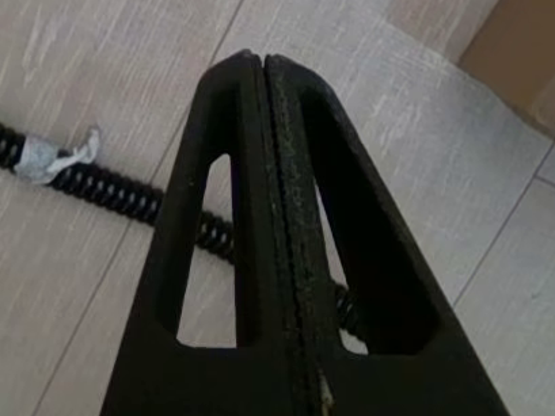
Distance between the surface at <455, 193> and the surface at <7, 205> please 25.3 cm
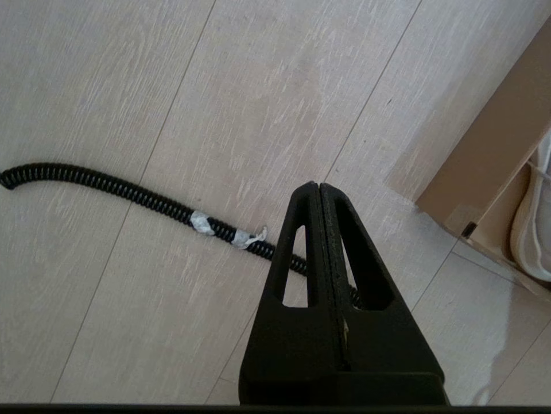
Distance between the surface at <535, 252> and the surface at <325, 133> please 30.4 cm
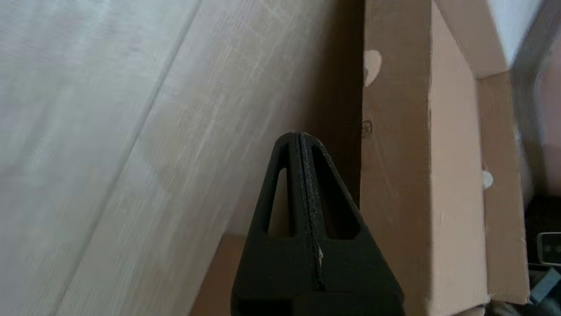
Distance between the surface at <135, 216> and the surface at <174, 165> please 4.2 cm
